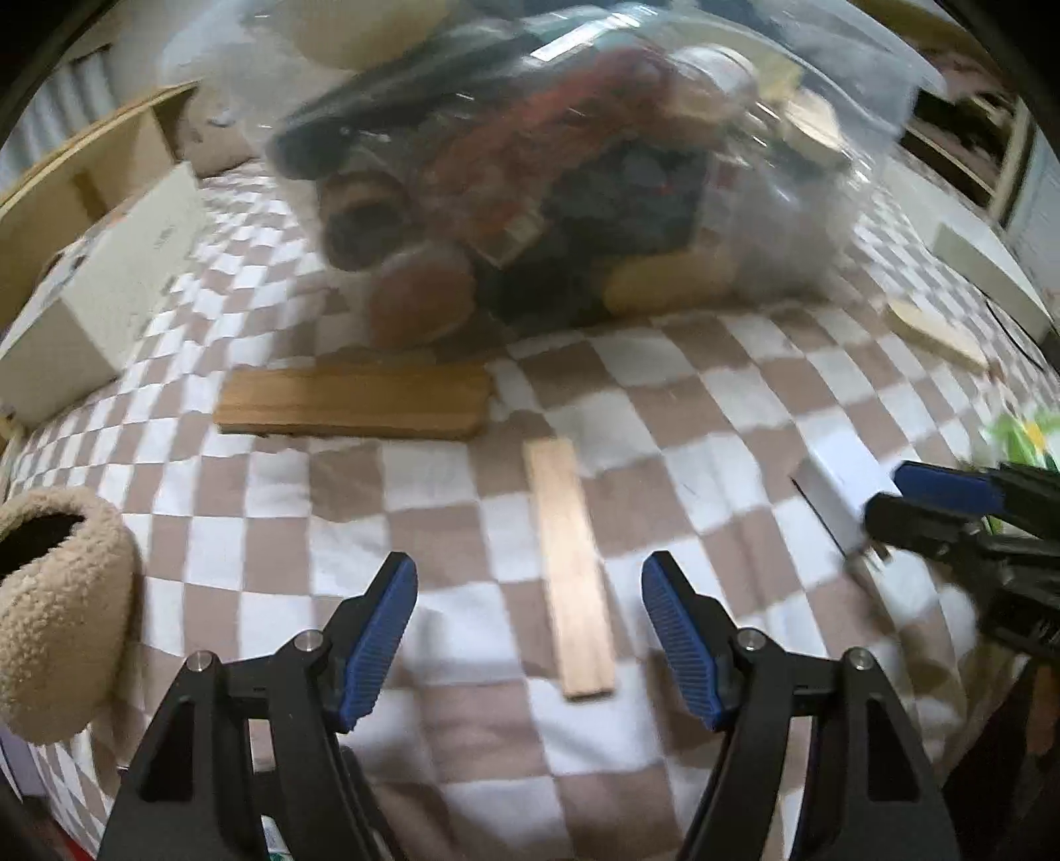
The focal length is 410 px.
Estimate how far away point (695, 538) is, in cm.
13.3
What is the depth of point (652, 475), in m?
0.148
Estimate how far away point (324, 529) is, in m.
0.149
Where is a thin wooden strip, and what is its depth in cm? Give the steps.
Position in the image: (576, 593)
Opposite edges: (544, 570), (597, 562)
Size in the image = √((597 − 544)² + (570 − 562)²) = 54 px
True size ≈ 1.8 cm
Depth = focal length × true size / size in the image = 410 × 1.8 / 54 = 13.7 cm
